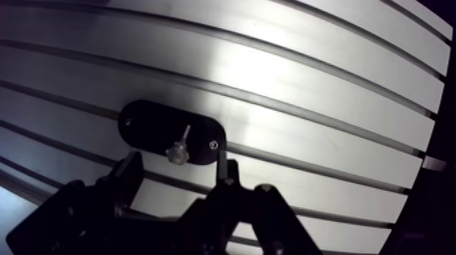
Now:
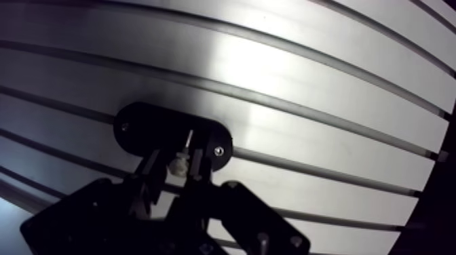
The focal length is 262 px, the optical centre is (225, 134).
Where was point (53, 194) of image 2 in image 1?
[57, 187]
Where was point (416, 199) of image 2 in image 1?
[405, 197]
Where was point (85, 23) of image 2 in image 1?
[95, 26]
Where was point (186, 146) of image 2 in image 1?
[184, 137]
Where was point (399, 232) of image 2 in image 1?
[390, 230]
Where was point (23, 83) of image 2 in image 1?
[33, 81]
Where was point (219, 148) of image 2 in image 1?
[214, 142]
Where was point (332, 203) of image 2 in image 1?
[323, 198]
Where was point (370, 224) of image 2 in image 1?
[361, 220]
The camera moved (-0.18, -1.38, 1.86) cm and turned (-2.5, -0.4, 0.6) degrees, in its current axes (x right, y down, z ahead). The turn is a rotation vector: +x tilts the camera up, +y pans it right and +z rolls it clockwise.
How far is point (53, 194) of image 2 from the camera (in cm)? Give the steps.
In image 1: (57, 187)
Lens distortion: too large to triangulate
Depth: about 24.0 cm
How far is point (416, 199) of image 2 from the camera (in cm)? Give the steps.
In image 1: (405, 197)
Lens distortion: too large to triangulate
Depth: about 24.6 cm
